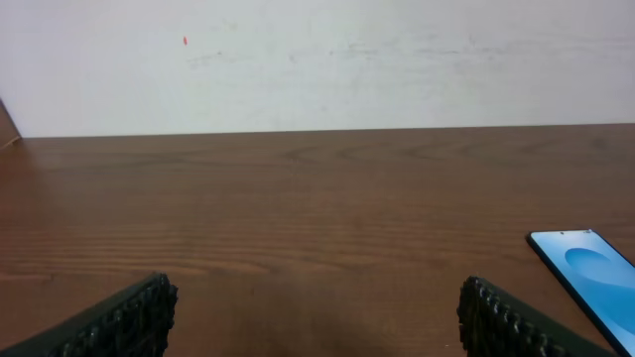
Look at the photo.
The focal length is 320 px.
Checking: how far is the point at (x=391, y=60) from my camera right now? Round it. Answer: Estimated at 56 cm.
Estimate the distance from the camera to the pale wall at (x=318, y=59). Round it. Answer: Its depth is about 56 cm.
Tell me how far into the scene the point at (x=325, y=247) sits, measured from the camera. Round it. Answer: Depth: 34 cm.
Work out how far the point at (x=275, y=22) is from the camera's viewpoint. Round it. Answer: It's about 53 cm away.
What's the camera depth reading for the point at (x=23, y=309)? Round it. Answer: Around 28 cm.
